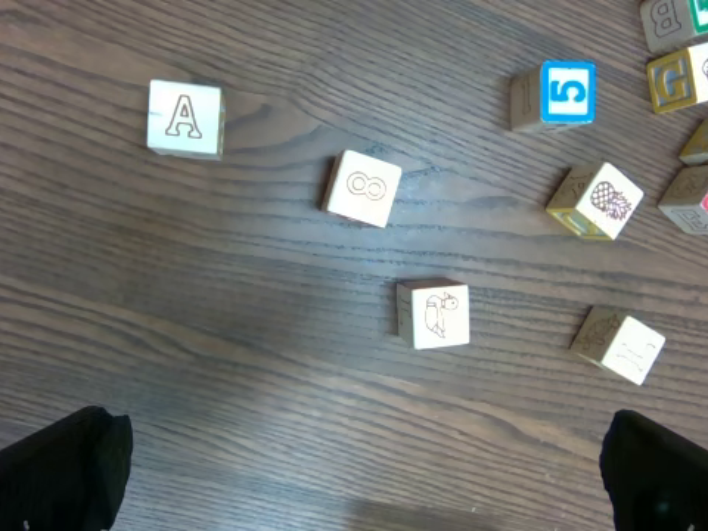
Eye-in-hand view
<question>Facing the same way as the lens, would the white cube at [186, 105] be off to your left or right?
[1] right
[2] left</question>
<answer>[2] left</answer>
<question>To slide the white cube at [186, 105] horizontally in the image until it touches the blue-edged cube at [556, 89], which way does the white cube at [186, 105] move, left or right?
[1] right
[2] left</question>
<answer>[1] right</answer>
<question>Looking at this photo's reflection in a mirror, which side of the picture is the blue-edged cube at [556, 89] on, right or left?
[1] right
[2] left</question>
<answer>[2] left</answer>
